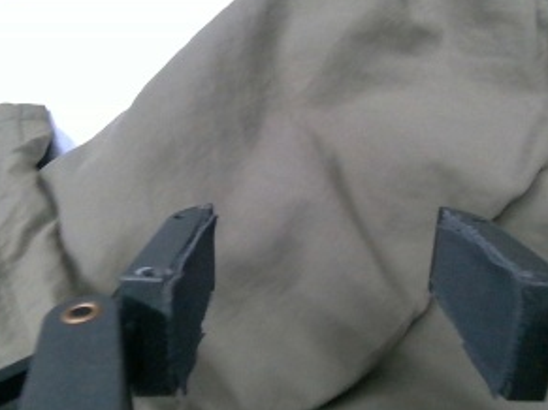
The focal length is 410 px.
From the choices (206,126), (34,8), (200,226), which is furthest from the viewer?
(34,8)

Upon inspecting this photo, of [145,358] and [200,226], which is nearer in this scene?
[145,358]

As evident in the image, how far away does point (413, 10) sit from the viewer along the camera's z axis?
0.190m

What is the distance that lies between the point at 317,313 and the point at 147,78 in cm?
18.0

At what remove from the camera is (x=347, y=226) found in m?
0.170

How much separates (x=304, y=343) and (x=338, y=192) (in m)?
0.067

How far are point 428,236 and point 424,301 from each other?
0.089 ft

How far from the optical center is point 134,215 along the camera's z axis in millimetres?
176

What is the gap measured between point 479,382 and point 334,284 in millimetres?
57

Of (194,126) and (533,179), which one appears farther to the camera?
(194,126)

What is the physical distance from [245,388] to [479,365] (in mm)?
85

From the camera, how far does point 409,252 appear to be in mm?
157

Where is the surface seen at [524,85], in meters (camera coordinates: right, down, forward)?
(0.105, -0.050, 0.167)

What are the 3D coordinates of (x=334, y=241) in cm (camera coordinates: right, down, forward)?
(2.5, 1.5, 16.8)

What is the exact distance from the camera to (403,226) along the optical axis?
164 millimetres

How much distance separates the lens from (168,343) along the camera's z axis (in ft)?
0.228

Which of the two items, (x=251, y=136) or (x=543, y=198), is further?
(x=251, y=136)

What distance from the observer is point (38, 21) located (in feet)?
1.013

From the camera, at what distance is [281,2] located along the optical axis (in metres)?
0.202

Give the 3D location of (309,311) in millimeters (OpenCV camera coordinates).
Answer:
(13, 39, 150)

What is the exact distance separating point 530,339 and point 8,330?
17.8cm

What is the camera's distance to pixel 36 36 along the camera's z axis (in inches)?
11.76

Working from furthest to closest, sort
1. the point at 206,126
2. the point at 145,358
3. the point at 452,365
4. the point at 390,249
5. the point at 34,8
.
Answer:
the point at 34,8, the point at 206,126, the point at 390,249, the point at 452,365, the point at 145,358
